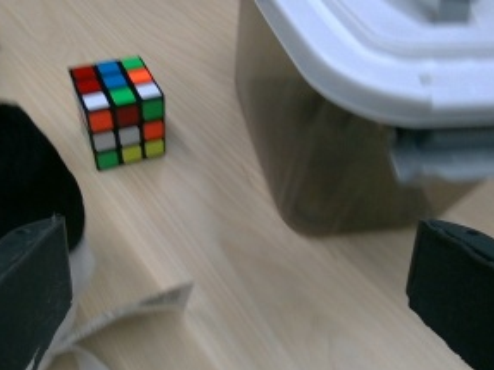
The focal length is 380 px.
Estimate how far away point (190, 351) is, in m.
0.210
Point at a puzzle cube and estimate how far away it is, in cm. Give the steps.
Location: (119, 92)
Endpoints: (111, 60), (135, 160)
Size in the image = sqrt((135 - 111)^2 + (160 - 60)^2) = 103 px
Physical size ≈ 7.6 cm
Depth = focal length * physical size / size in the image = 380 * 7.6 / 103 = 28.0 cm
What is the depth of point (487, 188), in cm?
30.7
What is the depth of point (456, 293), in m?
0.074
